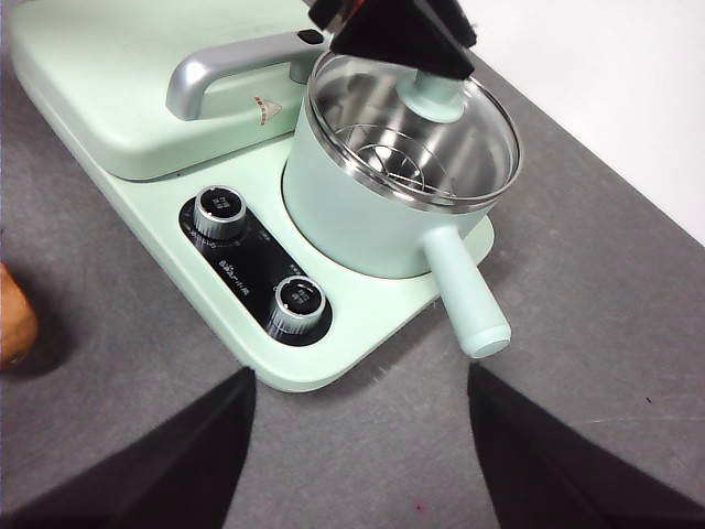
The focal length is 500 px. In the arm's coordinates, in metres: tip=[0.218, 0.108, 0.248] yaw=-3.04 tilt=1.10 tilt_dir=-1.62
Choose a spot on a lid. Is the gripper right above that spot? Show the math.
Lid: at (454, 160)
Where the gripper would land: below the image
Gap right in the image ~ 0.112 m
Gap up in the image ~ 0.268 m
Image right, in the arm's axes = (cos(yaw), sin(yaw)) = (cos(-3.04), sin(-3.04)) = (-0.995, -0.101)
Image up, in the arm's axes = (-sin(yaw), cos(yaw)) = (0.101, -0.995)
Move = gap right * image right + gap up * image up = 0.112 * (-0.995, -0.101) + 0.268 * (0.101, -0.995) = (-0.084, -0.278) m
Target = tip + move = (0.218, 0.108) + (-0.084, -0.278) = (0.134, -0.170) m
Distance to move = sqrt((-0.084)**2 + (-0.278)**2) = 0.290 m
Lined up (within 0.02 m)? 0.290 >= 0.02, so no
